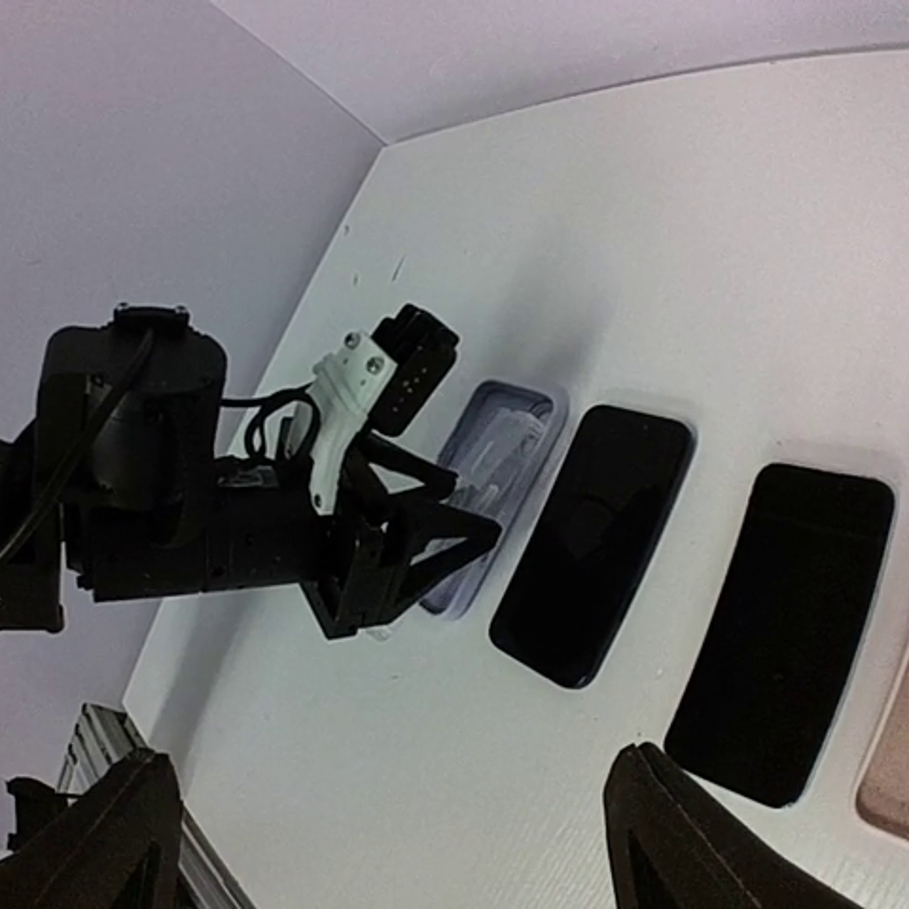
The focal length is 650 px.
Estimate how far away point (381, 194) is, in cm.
66.6
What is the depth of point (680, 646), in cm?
27.7
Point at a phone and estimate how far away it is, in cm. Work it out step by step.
Pixel: (586, 559)
Endpoints: (535, 670), (649, 415)
Apparent size = √((649 − 535)² + (670 − 415)²) = 279 px
True size ≈ 14.7 cm
Depth = focal length × true size ÷ apparent size = 650 × 14.7 ÷ 279 = 34.2 cm
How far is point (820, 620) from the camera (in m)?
0.23
